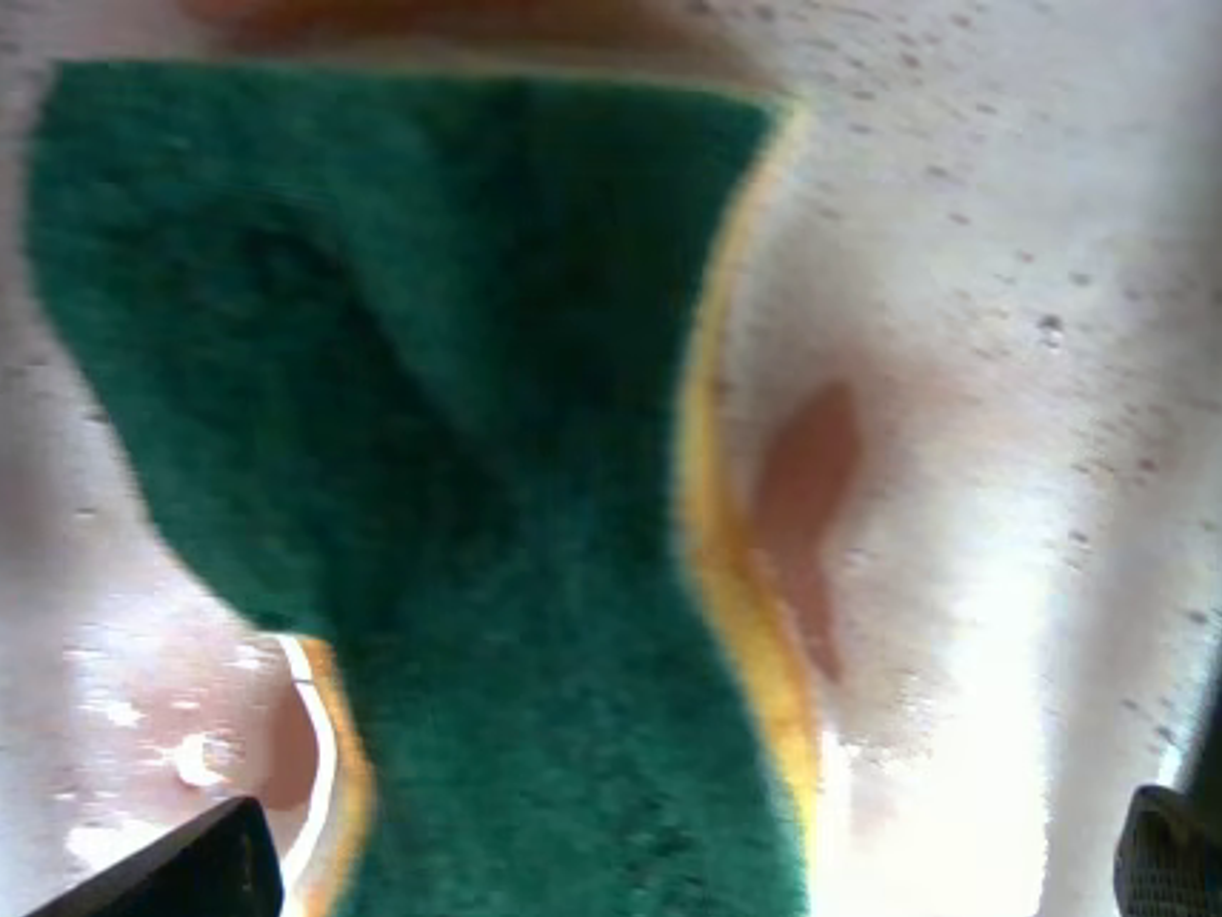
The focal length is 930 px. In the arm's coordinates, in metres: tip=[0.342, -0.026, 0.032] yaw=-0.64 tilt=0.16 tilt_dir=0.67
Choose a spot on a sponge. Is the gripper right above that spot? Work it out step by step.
Sponge: at (381, 269)
Going straight down, the gripper lands at: (694, 777)
Gap right in the image ≈ -0.028 m
Gap up in the image ≈ 0.056 m
Image right, in the arm's axes = (cos(yaw), sin(yaw)) = (cos(-0.64), sin(-0.64)) = (0.802, -0.597)
Image up, in the arm's axes = (-sin(yaw), cos(yaw)) = (0.597, 0.802)
Move = gap right × image right + gap up × image up = -0.028 × (0.802, -0.597) + 0.056 × (0.597, 0.802) = (0.011, 0.062) m
Goal = tip + move = (0.342, -0.026) + (0.011, 0.062) = (0.353, 0.036) m
Distance to move = √(0.011² + 0.062²) = 0.063 m
Lined up (within 0.02 m)? 0.063 ≥ 0.02, so no
